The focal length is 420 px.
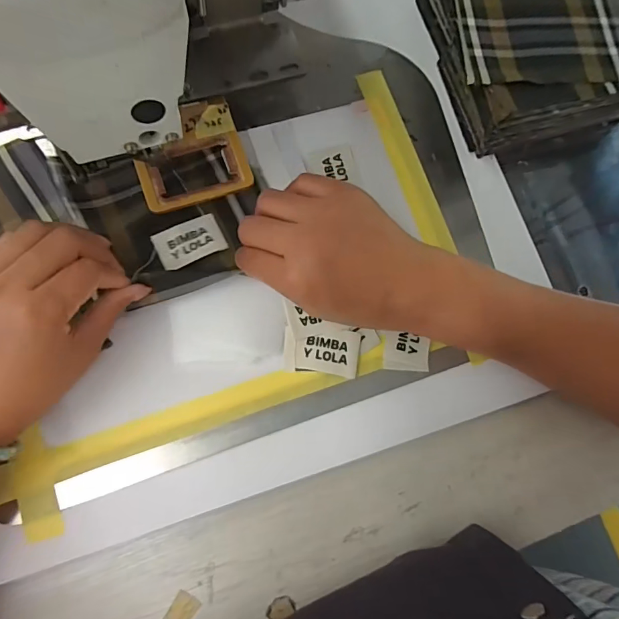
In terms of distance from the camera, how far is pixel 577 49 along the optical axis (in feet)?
1.105

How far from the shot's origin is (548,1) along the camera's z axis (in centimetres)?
35.5

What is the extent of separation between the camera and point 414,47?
0.389 m

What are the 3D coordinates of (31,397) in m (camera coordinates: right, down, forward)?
(-0.167, 0.054, 0.248)

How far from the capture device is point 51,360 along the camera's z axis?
24.3 cm

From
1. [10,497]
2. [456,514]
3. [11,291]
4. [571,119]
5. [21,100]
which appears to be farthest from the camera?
[571,119]

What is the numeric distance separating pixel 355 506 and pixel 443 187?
0.269 meters

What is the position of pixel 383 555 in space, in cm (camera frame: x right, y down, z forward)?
(5.5, 18.3, 30.1)

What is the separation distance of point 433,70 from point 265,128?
0.163 meters

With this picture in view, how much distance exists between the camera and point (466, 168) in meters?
0.362

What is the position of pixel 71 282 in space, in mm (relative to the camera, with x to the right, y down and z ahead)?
(-134, -15, 236)

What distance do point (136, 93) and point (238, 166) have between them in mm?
111

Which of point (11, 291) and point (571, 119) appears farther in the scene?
point (571, 119)

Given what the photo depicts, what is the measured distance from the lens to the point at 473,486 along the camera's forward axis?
0.318 meters

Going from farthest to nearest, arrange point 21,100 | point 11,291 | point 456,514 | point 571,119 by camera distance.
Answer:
1. point 571,119
2. point 456,514
3. point 11,291
4. point 21,100

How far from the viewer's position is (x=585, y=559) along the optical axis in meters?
0.448

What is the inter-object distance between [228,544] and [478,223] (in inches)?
12.56

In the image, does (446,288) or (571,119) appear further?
(571,119)

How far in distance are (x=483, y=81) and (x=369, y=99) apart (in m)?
0.093

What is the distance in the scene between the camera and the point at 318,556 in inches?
11.72

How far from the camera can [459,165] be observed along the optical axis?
0.363 metres

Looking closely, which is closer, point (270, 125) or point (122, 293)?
point (122, 293)

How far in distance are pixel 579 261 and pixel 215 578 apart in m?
0.377
